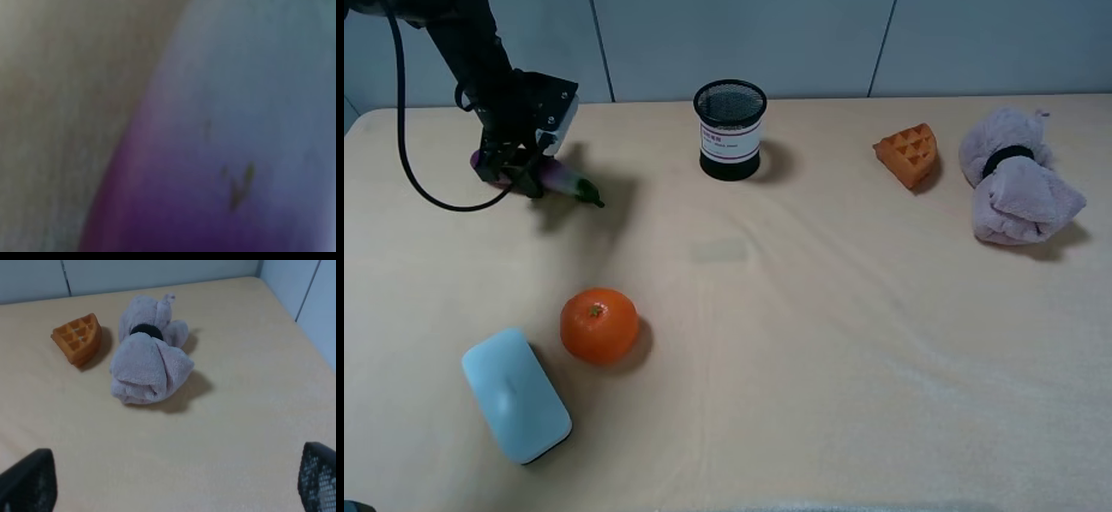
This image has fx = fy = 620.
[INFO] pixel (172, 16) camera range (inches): 4.3
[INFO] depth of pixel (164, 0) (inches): 4.3
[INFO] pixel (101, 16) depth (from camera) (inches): 4.3
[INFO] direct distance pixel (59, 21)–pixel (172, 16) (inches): 0.8
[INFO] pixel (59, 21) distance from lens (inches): 4.3
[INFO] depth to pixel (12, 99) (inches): 4.4
